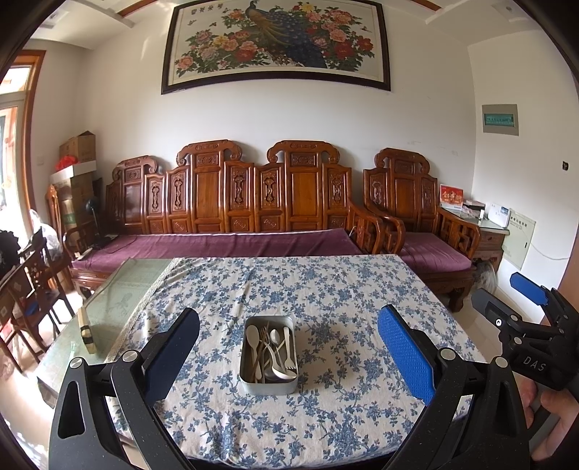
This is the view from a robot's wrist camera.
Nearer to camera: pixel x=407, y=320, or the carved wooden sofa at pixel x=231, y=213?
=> pixel x=407, y=320
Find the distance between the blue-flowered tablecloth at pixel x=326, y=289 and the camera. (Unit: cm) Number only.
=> 76.8
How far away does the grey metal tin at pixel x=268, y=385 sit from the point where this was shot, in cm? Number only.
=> 37.7
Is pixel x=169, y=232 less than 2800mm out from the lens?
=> Yep
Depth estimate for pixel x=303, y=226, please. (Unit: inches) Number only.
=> 63.0
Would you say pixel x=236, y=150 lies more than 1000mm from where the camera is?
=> Yep
